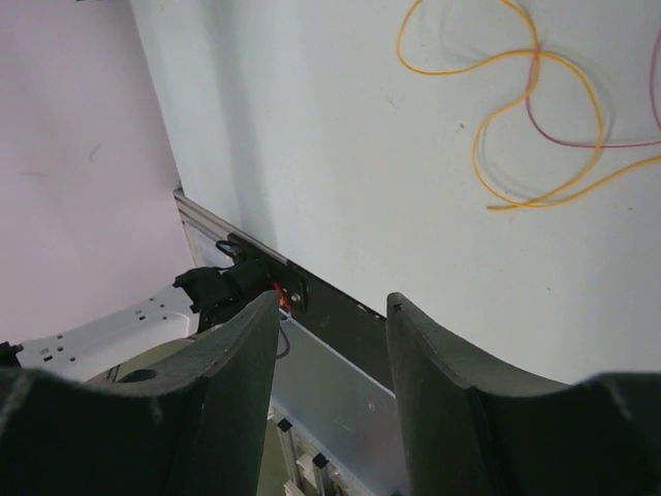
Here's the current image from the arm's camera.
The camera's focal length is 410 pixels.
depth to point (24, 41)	57.8 cm.
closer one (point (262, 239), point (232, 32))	Point (232, 32).
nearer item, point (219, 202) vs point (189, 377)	Point (189, 377).
